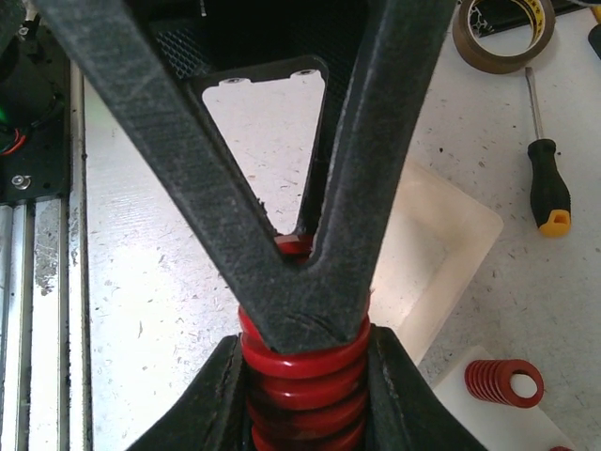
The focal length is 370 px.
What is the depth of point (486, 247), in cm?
32.9
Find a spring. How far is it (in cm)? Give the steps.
Pixel: (307, 398)
Edges: (250, 379), (366, 379)
Size in the image = 366 - 250 = 116 px
True size ≈ 2.5 cm
Depth = focal length * true size / size in the image = 370 * 2.5 / 116 = 8.0 cm
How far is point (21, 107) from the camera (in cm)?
32.2
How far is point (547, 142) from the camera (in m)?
0.34
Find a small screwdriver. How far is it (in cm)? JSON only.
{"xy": [549, 194], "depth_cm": 32.4}
